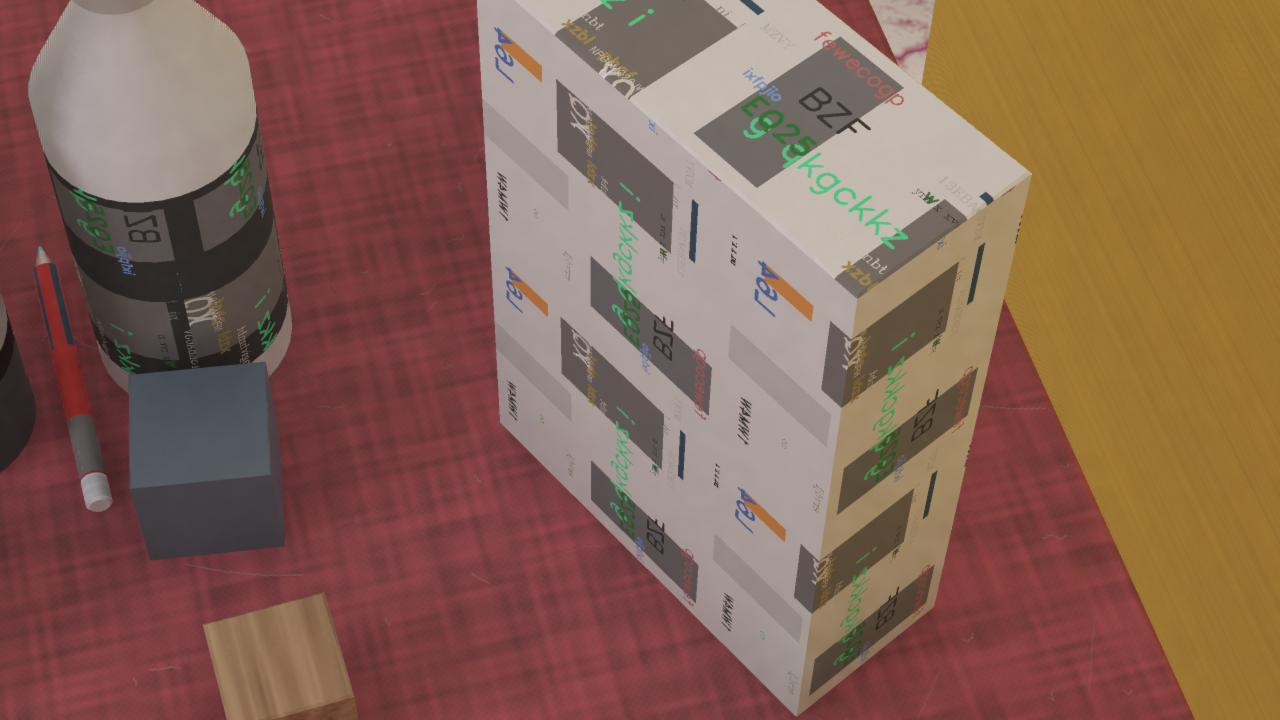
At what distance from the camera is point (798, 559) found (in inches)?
27.67

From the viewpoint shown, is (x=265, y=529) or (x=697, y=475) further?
(x=265, y=529)

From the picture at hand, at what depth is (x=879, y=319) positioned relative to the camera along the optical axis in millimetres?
610

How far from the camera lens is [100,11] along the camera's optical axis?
27.73 inches

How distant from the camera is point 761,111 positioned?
0.63m

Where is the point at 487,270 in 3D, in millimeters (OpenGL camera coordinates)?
(-55, 32, -873)

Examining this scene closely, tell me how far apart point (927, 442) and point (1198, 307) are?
23.33 inches

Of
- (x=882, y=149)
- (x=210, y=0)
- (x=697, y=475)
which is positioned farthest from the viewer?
(x=210, y=0)

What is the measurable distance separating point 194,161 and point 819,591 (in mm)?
229

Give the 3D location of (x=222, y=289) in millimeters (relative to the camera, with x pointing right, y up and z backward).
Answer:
(-136, 23, -791)

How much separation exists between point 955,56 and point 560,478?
0.79 meters

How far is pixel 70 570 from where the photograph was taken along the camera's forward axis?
2.618ft

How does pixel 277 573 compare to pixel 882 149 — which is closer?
pixel 882 149

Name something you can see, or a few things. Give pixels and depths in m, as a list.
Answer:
- pen [71,385]: 0.830 m

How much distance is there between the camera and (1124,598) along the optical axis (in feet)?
2.62

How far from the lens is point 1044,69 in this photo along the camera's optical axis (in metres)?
1.39

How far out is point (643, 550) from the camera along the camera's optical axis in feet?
2.61

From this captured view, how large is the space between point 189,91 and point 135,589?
0.562 ft
